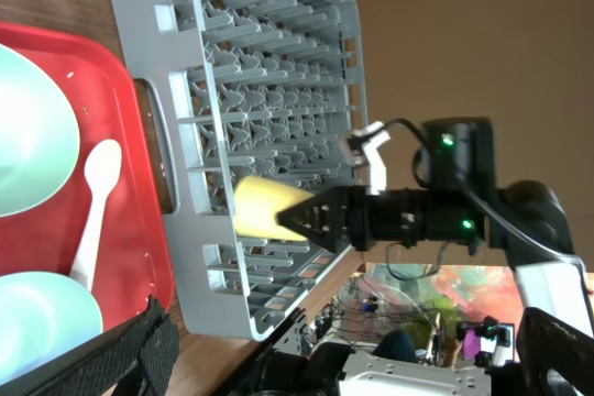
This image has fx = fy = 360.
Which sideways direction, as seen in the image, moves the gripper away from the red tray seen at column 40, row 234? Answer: right
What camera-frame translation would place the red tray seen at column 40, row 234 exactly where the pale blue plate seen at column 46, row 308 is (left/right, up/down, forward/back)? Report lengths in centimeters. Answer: 1.6 centimetres to the right, 5.8 centimetres down and 1.2 centimetres back
